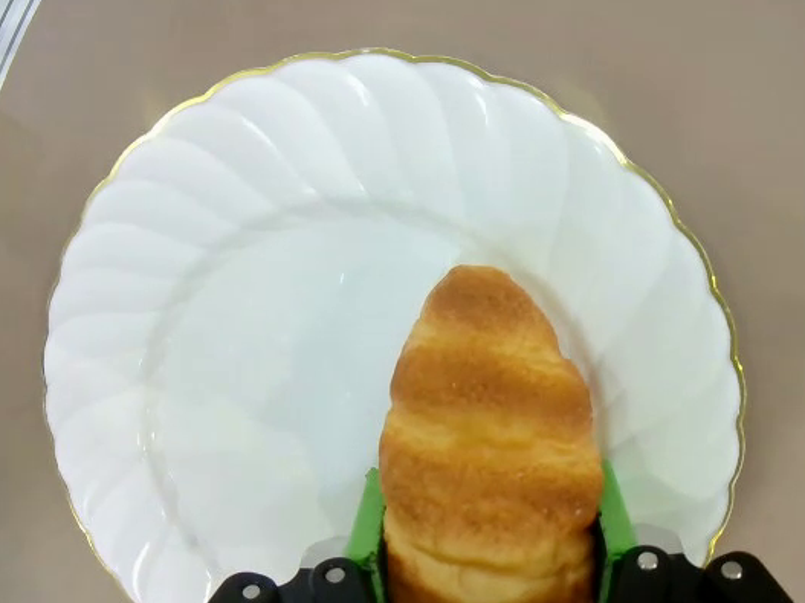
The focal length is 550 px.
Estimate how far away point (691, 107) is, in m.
0.135
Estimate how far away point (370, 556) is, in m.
0.107
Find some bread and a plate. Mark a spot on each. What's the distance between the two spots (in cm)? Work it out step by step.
Bread: pixel (489, 455), depth ≈ 11.0 cm
Plate: pixel (202, 350), depth ≈ 15.7 cm
Offset across the image ≈ 8.8 cm
Depth offset = 15.7 - 11.0 = 4.7 cm
Total distance = sqrt(offset across the image^2 + depth offset^2) = sqrt(8.8^2 + 4.7^2) = 10.0 cm
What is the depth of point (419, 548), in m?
0.108
